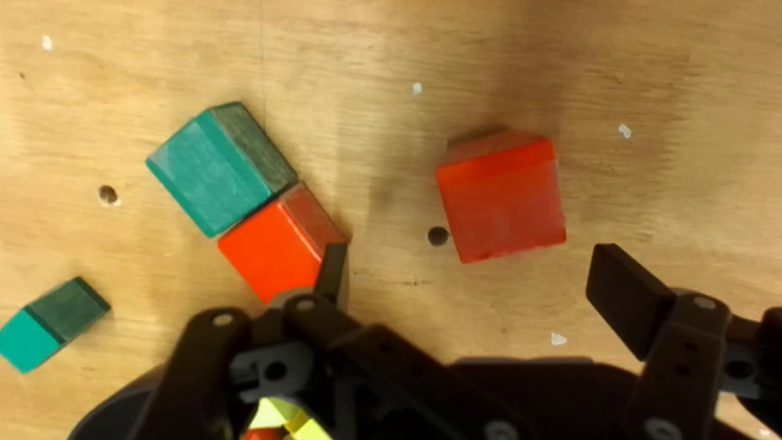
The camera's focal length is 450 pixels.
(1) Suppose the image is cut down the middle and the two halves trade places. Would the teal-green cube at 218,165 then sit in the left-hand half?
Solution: no
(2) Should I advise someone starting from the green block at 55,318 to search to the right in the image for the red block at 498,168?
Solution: yes
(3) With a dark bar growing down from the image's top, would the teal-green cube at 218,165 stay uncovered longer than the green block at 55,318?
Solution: no
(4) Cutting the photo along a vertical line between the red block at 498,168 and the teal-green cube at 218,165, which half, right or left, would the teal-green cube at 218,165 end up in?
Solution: left
